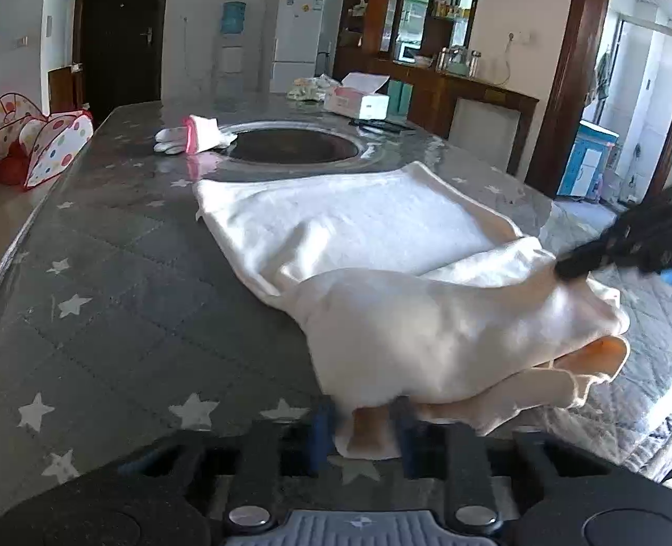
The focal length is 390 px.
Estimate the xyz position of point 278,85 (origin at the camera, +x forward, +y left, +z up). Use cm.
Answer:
(378.7, 64.0, 202.0)

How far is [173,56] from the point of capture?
11.746ft

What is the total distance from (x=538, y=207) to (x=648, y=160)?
4007 mm

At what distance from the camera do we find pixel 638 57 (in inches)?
99.48

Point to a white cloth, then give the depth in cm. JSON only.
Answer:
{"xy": [360, 235], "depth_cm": 32.3}

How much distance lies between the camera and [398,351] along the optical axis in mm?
174

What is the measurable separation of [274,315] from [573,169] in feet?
10.28

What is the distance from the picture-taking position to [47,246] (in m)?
0.28

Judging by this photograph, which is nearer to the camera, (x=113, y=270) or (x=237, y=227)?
(x=113, y=270)

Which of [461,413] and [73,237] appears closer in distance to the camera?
[461,413]

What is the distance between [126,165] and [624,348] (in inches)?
22.91

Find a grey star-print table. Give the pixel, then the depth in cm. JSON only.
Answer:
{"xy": [99, 320], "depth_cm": 21.5}

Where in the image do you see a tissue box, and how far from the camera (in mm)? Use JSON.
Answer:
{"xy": [358, 99], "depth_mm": 765}

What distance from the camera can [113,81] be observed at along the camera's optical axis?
11.352 feet

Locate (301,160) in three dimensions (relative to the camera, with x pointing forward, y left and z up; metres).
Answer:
(0.516, 0.048, 0.154)

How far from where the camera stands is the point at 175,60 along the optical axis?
362.1cm

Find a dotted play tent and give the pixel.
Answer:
(48, 142)

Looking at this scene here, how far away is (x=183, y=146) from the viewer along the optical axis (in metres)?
0.50

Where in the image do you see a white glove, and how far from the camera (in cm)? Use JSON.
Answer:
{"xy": [193, 137], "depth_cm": 49.0}

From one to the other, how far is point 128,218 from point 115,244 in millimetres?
50

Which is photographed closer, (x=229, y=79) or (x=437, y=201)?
(x=437, y=201)

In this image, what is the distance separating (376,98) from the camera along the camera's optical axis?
77.9 cm
